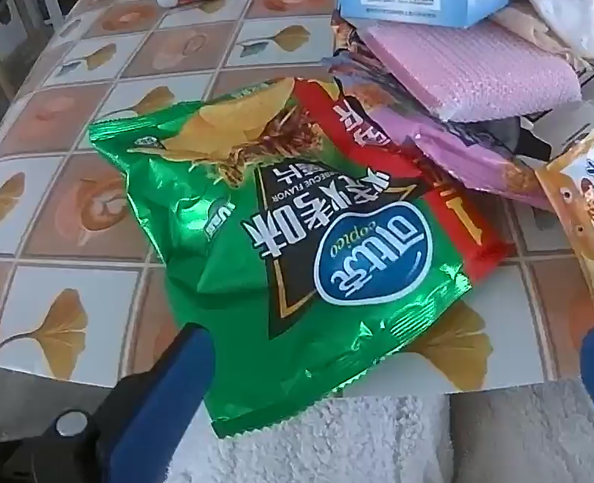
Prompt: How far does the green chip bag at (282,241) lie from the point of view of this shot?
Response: roughly 21.1 centimetres

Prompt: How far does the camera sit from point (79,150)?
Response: roughly 30.7 centimetres

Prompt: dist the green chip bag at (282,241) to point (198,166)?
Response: roughly 6.3 centimetres

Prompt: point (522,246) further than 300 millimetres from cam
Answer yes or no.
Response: no

